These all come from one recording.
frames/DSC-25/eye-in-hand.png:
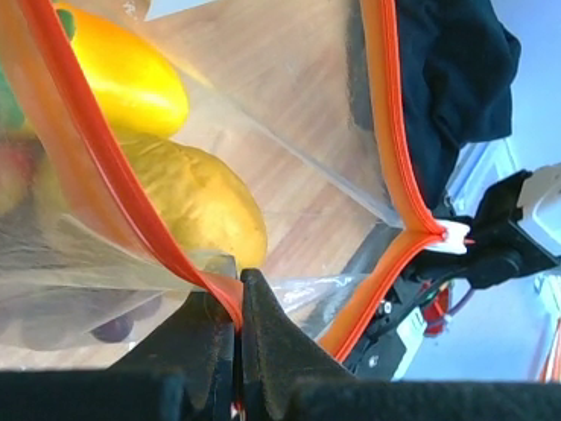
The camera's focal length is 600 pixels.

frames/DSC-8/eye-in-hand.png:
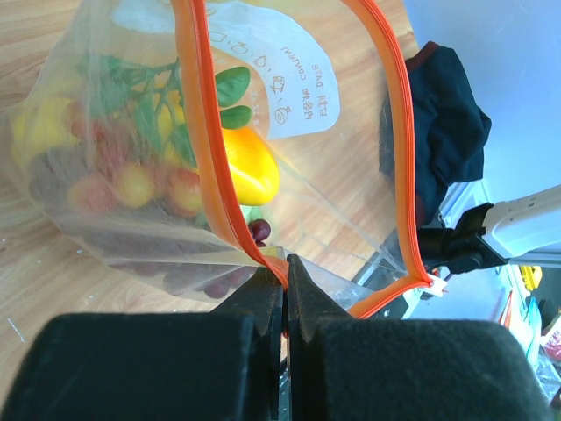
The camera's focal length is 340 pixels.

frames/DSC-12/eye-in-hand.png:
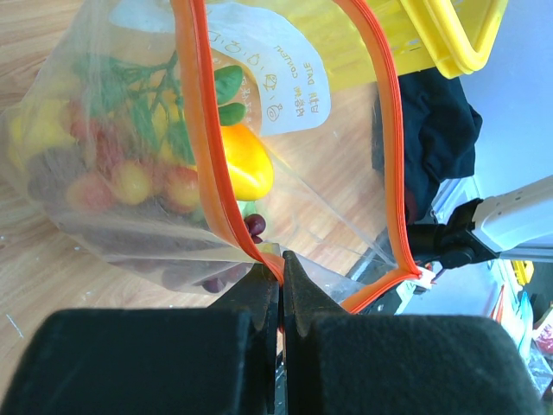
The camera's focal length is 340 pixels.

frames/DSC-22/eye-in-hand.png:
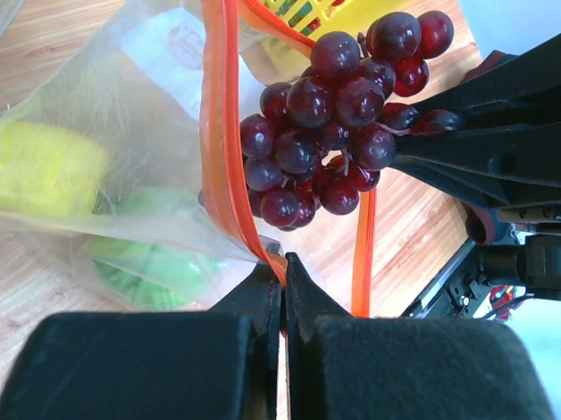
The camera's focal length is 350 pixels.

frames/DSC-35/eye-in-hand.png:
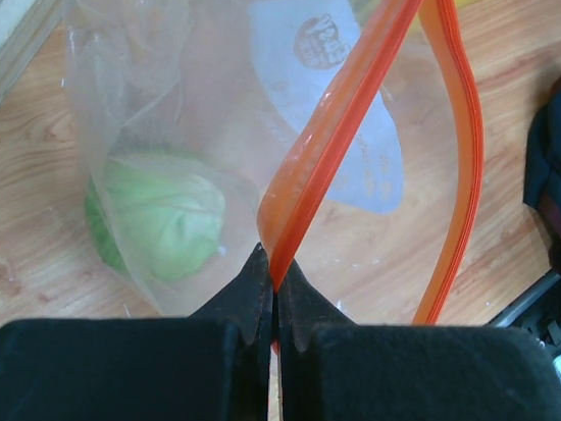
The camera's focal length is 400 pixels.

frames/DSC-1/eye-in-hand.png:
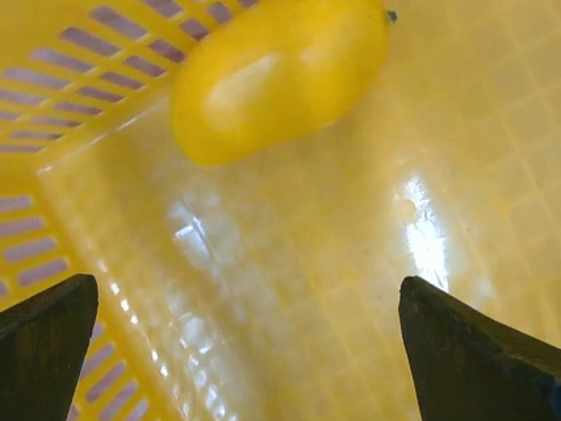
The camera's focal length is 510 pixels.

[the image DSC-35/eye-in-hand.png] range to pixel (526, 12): 0.540 metres.
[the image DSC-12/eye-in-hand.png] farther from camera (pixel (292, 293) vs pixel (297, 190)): Pixel (297, 190).
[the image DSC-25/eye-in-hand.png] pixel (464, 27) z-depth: 0.567 metres.
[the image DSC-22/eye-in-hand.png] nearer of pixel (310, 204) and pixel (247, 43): Pixel (310, 204).
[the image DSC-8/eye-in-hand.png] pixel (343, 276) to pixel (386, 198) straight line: 0.155 metres.
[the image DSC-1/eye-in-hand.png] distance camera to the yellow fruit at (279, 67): 0.233 metres.
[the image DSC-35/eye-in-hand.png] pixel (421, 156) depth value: 0.452 metres.
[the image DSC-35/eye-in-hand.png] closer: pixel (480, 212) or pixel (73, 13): Pixel (73, 13).
